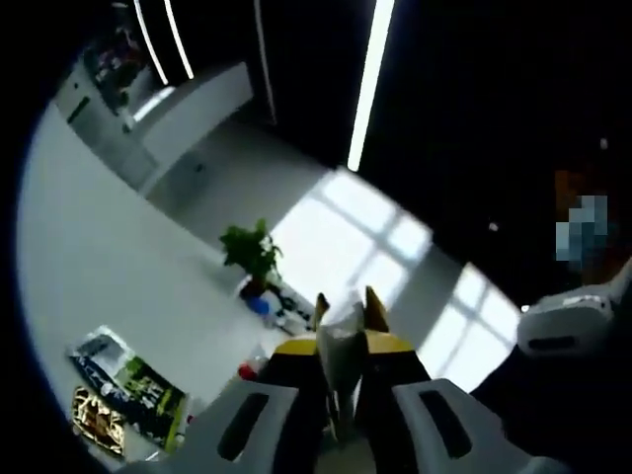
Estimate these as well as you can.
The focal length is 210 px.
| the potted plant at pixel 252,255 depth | 0.97 metres |
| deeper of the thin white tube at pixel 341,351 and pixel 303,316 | pixel 303,316 |
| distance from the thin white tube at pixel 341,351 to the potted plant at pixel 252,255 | 0.97 metres |
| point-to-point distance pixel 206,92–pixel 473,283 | 4.38 metres |
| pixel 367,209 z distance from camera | 2.71 metres |
